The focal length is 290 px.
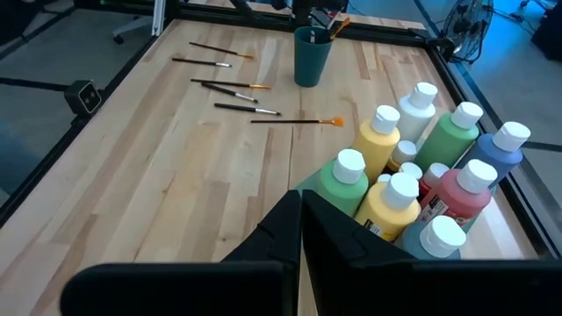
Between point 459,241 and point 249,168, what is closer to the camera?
point 459,241

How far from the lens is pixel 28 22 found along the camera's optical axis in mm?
2206

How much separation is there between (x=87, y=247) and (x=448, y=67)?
82.7 cm

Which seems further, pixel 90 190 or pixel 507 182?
pixel 507 182

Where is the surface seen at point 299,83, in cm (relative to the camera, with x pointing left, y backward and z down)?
(-4.4, -62.8, -15.7)

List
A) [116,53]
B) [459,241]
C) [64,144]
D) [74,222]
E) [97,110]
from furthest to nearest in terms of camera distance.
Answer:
[116,53] > [97,110] > [64,144] > [74,222] > [459,241]

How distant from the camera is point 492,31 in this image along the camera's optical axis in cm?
316.7

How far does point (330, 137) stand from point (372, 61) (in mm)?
330

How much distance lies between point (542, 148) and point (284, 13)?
80.43 inches

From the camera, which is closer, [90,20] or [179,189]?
[179,189]

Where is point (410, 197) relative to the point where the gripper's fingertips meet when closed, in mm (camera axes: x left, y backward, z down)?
(-102, -136, 18)

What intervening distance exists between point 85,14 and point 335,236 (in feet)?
10.894

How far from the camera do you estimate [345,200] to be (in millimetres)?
274

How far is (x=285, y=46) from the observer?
0.742 m

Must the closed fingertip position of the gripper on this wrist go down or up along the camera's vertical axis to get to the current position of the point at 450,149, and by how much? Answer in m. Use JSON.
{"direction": "up", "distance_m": 0.025}

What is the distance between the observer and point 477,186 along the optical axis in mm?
268

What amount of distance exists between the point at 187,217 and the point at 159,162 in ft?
0.375

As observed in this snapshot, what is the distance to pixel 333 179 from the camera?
27.9 cm

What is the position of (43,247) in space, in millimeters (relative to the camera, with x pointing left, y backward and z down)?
(293, -349, 114)

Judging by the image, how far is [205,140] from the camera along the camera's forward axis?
494 mm

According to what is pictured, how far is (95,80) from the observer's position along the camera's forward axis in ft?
6.309

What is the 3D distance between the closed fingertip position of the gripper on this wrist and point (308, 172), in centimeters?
35.7

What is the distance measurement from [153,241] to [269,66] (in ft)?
1.526

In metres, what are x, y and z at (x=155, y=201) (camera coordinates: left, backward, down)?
(0.177, -0.406, 0.066)

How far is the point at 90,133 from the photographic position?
48.1 centimetres

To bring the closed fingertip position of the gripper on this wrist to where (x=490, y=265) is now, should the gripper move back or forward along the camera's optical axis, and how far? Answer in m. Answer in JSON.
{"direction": "back", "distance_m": 0.074}

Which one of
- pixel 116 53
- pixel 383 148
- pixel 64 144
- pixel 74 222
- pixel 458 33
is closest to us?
pixel 383 148
